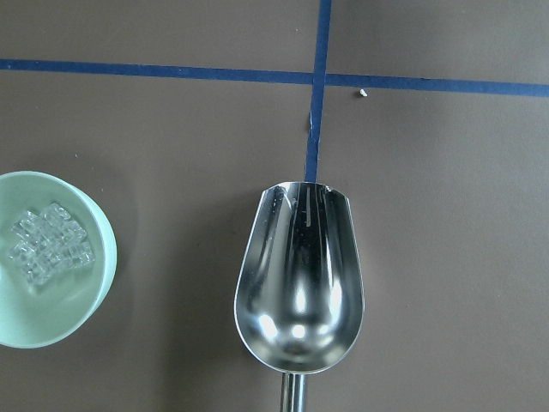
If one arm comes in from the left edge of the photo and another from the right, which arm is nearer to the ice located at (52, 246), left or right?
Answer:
left
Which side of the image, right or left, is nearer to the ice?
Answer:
left
